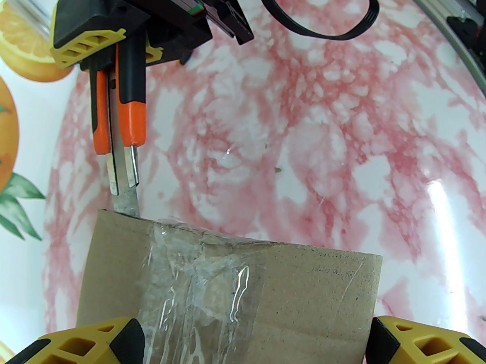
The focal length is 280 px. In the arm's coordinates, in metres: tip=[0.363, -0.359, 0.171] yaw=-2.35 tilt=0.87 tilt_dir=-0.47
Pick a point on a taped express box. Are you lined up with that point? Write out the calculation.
Taped express box: pixel (309, 300)
Where the gripper would land, going straight down: (299, 305)
Offset right in the image ≈ 0.026 m
Offset up in the image ≈ 0.010 m
Image right, in the arm's axes = (cos(yaw), sin(yaw)) = (cos(-2.35), sin(-2.35)) = (-0.703, -0.711)
Image up, in the arm's axes = (-sin(yaw), cos(yaw)) = (0.711, -0.703)
Move = offset right × image right + offset up × image up = 0.026 × (-0.703, -0.711) + 0.010 × (0.711, -0.703) = (-0.011, -0.026) m
New position = tip + move = (0.363, -0.359) + (-0.011, -0.026) = (0.352, -0.385) m
Length of the move = √((-0.011)² + (-0.026)²) = 0.028 m
Lined up (within 0.02 m)? 0.028 ≥ 0.02, so no
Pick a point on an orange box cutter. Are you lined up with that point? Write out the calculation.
Orange box cutter: pixel (129, 122)
Where the gripper would land, going straight down: (299, 305)
Offset right in the image ≈ -0.042 m
Offset up in the image ≈ 0.081 m
Image right, in the arm's axes = (cos(yaw), sin(yaw)) = (cos(-2.35), sin(-2.35)) = (-0.703, -0.711)
Image up, in the arm's axes = (-sin(yaw), cos(yaw)) = (0.711, -0.703)
Move = offset right × image right + offset up × image up = -0.042 × (-0.703, -0.711) + 0.081 × (0.711, -0.703) = (0.087, -0.027) m
New position = tip + move = (0.363, -0.359) + (0.087, -0.027) = (0.450, -0.386) m
Length of the move = √(0.087² + (-0.027)²) = 0.091 m
Lined up (within 0.02 m)? 0.091 ≥ 0.02, so no
